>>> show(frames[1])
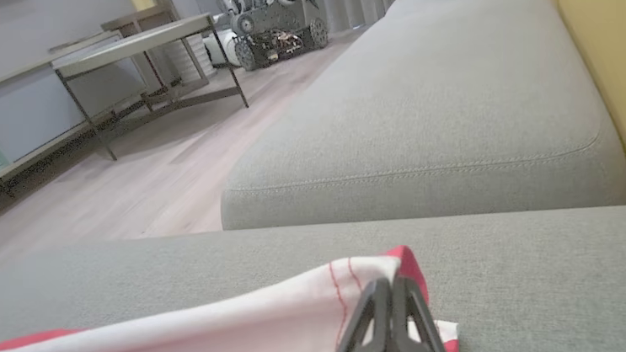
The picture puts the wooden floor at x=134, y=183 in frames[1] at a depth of 1.93 m.
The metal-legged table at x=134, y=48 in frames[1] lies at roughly 2.15 m from the camera.
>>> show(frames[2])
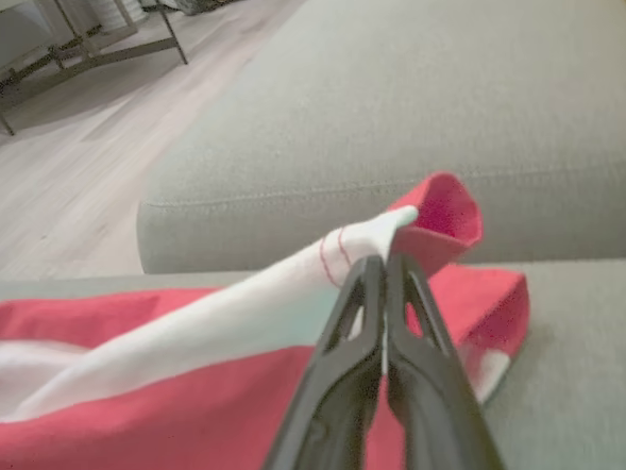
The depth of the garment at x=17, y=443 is 0.17 m.
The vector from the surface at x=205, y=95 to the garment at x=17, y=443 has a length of 1.80 m.
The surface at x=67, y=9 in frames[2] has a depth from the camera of 2.79 m.
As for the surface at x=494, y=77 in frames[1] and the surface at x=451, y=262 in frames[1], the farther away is the surface at x=494, y=77 in frames[1].
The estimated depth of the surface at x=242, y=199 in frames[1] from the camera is 0.63 m.
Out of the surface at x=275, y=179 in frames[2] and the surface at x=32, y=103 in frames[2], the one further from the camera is the surface at x=32, y=103 in frames[2].
